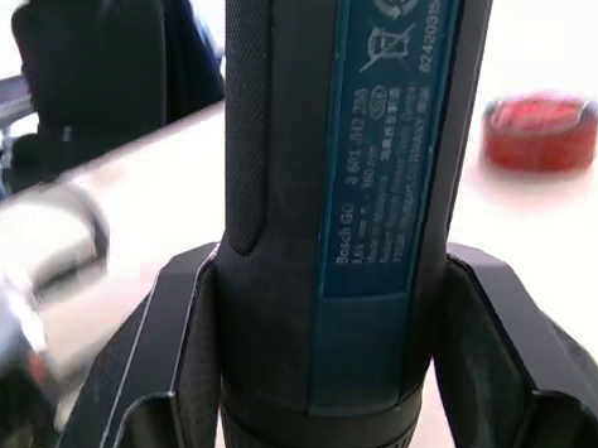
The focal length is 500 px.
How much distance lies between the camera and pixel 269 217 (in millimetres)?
67

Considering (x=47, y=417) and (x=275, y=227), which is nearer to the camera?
(x=275, y=227)

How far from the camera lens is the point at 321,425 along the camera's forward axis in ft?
0.256

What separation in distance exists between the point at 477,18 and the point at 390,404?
5.7 centimetres

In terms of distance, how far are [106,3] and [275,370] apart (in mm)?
1088

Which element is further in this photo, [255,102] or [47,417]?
[47,417]

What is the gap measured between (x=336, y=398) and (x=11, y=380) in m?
0.123

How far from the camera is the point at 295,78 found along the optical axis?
6.1 cm

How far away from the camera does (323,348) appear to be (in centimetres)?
7.3

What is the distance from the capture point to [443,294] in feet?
0.262

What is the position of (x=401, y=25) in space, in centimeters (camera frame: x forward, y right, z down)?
(5.9, 1.2, -2.3)

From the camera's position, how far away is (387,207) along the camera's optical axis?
0.066 m

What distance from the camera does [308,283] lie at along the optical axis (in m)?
0.069

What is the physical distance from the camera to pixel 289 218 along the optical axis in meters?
0.066

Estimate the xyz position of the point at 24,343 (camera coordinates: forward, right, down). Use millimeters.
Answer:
(145, -82, 36)

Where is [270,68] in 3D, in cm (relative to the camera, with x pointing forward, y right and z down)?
(6.2, -0.4, -1.9)

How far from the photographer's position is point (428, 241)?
7.0 centimetres

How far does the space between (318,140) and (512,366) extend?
0.119 ft

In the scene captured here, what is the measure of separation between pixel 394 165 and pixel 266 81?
1.9cm

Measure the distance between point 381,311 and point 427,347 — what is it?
0.046ft

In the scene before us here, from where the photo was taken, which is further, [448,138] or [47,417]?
[47,417]
